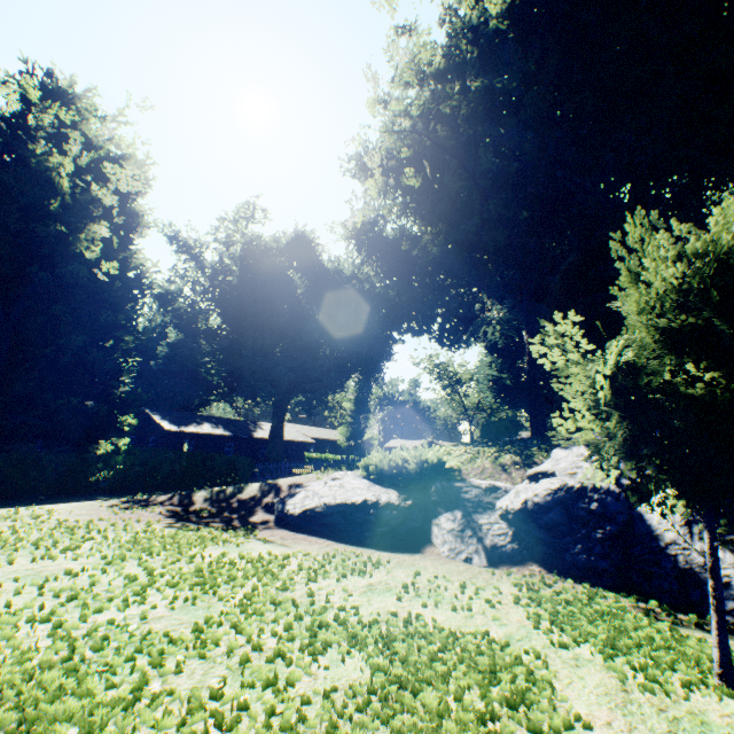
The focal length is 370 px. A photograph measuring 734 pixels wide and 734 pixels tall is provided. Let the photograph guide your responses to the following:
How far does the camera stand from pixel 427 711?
294 centimetres

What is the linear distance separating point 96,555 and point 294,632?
4.27 meters

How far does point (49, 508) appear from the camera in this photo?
9.17 meters

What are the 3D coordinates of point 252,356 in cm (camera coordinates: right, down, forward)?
(-1348, -129, 4334)

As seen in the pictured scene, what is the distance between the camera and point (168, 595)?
4.70m

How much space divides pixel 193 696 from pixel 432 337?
92.4 feet

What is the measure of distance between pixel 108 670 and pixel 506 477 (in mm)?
9000

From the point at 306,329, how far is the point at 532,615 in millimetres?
37824

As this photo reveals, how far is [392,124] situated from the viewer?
1177 inches

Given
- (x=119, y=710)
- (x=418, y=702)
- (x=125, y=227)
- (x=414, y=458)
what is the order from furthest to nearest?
(x=125, y=227)
(x=414, y=458)
(x=418, y=702)
(x=119, y=710)

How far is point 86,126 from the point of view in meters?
22.7

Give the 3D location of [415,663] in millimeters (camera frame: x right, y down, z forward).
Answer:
(483, 2936, 3635)

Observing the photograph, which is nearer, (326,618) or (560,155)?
(326,618)

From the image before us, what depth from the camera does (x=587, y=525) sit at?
22.3ft

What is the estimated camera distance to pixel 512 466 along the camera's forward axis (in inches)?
404

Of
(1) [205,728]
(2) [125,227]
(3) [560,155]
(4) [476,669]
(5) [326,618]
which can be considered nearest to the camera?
(1) [205,728]

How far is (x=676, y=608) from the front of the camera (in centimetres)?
554

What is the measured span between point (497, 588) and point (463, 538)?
1.81m

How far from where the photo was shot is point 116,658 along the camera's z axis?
3.26 metres

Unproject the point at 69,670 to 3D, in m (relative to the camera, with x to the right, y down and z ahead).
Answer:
(-2.54, 2.59, 3.14)

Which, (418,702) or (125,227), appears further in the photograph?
(125,227)

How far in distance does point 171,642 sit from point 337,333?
113 ft

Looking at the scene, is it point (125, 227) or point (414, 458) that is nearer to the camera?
point (414, 458)
